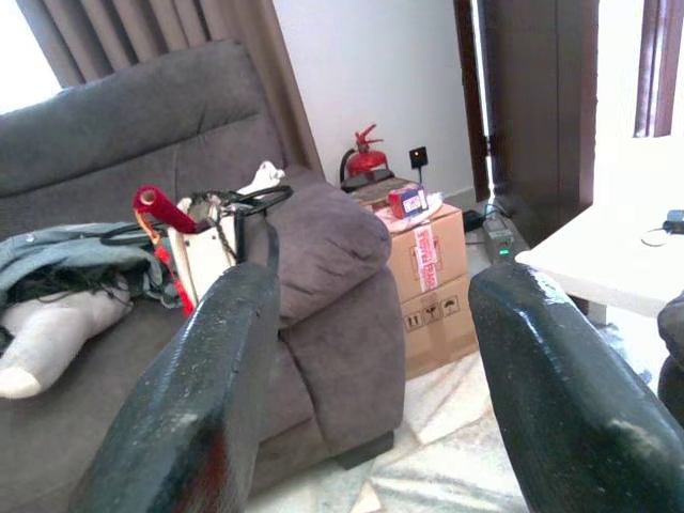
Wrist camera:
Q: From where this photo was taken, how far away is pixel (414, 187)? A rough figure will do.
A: about 40 inches
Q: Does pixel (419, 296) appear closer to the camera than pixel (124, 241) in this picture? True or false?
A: false
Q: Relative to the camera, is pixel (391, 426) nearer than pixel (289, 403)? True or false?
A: false
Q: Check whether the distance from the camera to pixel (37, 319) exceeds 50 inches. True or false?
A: false
